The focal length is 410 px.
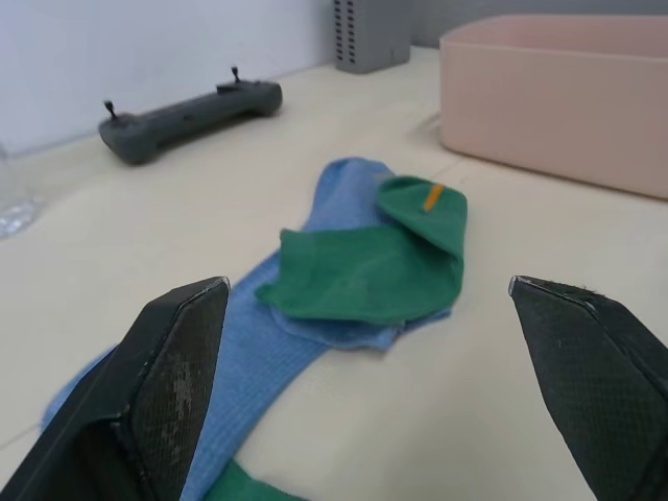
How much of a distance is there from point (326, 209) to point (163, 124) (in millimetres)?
246

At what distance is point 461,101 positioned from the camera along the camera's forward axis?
0.36m

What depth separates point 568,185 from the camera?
1.092 ft

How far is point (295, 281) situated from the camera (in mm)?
223

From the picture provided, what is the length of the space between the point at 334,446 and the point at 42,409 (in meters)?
0.14

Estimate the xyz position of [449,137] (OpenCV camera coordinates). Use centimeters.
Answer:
(10.8, -10.6, 38.9)

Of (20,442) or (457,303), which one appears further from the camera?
(457,303)

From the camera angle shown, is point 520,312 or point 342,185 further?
point 342,185

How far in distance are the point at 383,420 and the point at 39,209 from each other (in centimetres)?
33.8

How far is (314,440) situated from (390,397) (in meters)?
0.04

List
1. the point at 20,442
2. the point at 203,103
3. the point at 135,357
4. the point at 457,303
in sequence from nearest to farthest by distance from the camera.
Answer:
the point at 135,357 < the point at 20,442 < the point at 457,303 < the point at 203,103

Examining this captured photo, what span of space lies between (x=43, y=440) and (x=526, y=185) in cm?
35.2

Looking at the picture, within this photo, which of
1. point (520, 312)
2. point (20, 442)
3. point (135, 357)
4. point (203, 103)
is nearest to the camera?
point (135, 357)

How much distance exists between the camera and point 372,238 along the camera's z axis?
252 mm

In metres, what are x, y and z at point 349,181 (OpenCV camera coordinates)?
(0.011, -0.054, 0.329)

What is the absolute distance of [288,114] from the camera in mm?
536

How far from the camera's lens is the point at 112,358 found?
63 mm

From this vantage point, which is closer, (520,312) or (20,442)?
(520,312)

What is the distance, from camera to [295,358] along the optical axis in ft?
0.68

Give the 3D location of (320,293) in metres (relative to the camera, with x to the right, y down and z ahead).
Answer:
(-0.007, 0.023, 0.211)

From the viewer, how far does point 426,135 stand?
1.431ft

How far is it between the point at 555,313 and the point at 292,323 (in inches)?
6.08

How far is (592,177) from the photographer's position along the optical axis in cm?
32.2
